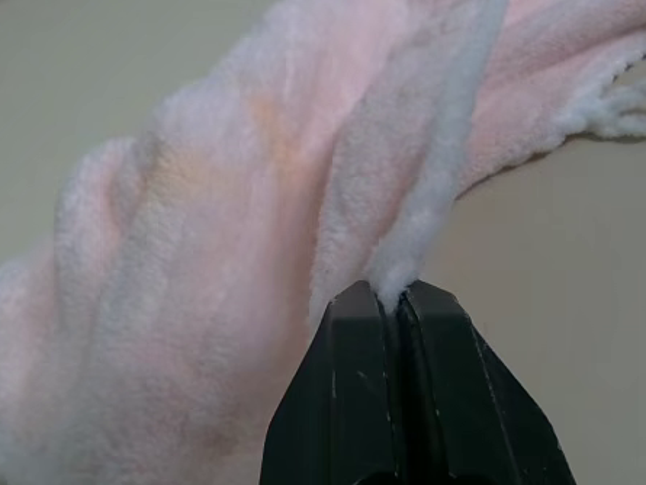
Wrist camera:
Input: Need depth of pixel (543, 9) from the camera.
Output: around 20.1 cm
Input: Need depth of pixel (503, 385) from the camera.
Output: around 6.9 cm
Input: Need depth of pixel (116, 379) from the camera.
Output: around 12.7 cm
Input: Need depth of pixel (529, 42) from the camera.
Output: around 18.8 cm
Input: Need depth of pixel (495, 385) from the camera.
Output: around 6.9 cm
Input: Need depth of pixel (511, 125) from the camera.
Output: around 17.1 cm
